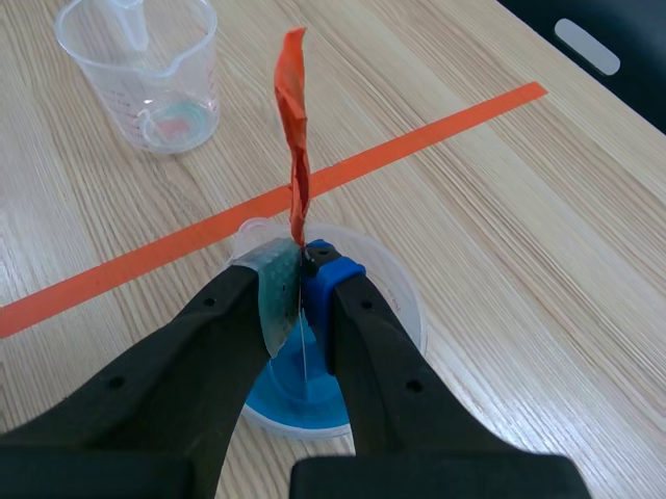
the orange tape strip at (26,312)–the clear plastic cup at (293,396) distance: 0.17m
